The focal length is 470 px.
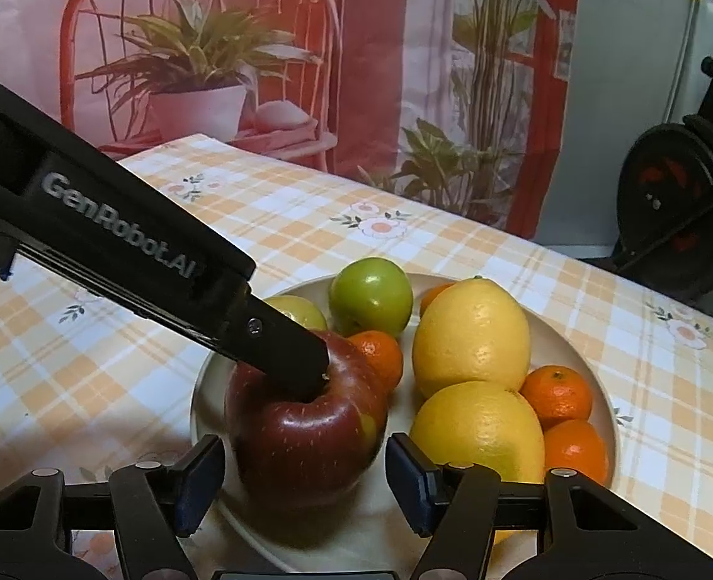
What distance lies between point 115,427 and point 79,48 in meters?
0.55

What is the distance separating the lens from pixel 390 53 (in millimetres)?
681

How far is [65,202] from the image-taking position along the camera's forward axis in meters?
0.07

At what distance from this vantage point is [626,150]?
4.137ft

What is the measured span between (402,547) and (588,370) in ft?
0.42

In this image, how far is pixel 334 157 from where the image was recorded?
0.75m

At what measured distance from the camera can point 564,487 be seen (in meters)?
0.08

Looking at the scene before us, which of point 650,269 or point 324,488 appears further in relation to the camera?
point 650,269

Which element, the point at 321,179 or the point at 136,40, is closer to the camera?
the point at 321,179

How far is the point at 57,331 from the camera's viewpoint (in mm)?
255

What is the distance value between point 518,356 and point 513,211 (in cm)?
82.5

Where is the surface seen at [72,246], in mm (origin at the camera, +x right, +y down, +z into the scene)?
(-46, -8, 67)

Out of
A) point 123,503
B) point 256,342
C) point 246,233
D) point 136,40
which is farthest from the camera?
point 136,40

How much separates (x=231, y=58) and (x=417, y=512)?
2.126 feet

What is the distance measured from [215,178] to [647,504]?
17.97 inches

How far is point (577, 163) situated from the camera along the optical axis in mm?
1299

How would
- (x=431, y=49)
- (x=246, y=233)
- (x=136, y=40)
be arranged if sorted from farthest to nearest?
1. (x=431, y=49)
2. (x=136, y=40)
3. (x=246, y=233)

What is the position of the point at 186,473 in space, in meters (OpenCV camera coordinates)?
(-0.039, 0.042, 0.097)

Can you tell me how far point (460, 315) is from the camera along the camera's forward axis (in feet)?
0.66

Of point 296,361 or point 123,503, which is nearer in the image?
point 123,503

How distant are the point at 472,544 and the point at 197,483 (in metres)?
0.07

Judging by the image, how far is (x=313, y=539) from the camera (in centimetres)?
16.1

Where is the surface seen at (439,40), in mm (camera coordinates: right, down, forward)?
(145, -414, 695)
